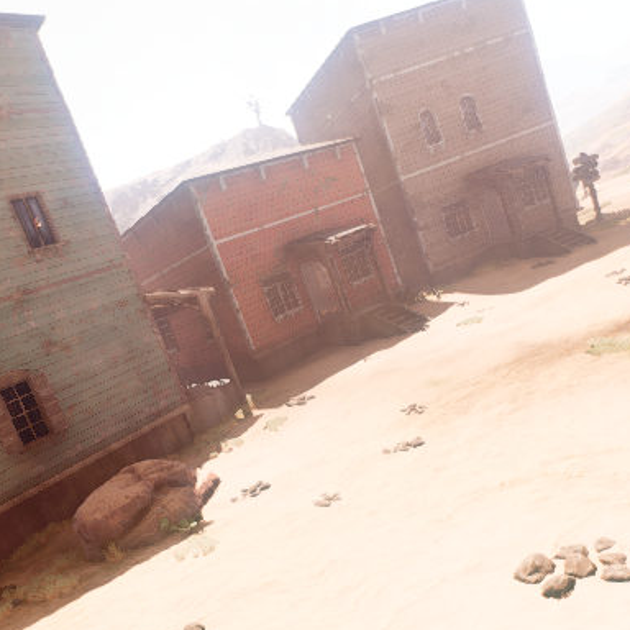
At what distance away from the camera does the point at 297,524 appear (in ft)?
21.5

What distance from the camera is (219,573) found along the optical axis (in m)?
5.64

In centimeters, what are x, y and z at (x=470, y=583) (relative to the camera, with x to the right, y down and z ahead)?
(111, 196, 384)

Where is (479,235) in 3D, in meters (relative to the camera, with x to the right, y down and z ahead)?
(6.96, -3.30, 24.93)

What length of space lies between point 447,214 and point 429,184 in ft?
4.87

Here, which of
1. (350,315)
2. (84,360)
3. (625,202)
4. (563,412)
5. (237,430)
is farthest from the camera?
(625,202)

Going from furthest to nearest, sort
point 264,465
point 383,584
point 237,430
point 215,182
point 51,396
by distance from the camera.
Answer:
point 215,182 → point 237,430 → point 51,396 → point 264,465 → point 383,584

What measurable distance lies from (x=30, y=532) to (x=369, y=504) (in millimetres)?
7993

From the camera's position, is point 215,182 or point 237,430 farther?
point 215,182

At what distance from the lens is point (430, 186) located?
24.1m

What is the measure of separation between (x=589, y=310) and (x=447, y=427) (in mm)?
5618

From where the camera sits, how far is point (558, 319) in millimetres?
13021

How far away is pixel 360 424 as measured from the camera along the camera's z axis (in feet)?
35.2

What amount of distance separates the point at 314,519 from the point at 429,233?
750 inches

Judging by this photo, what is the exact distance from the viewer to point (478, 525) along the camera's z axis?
4.88m

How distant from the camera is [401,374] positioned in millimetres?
13029

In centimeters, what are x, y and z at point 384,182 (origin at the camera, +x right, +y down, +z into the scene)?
(284, -565, 2468)

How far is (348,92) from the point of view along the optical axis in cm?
2477

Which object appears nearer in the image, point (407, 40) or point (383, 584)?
point (383, 584)

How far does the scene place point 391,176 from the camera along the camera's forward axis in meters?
24.1

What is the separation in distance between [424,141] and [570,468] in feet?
66.1

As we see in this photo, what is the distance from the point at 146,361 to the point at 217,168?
8706 mm

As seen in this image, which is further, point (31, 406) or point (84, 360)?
point (84, 360)
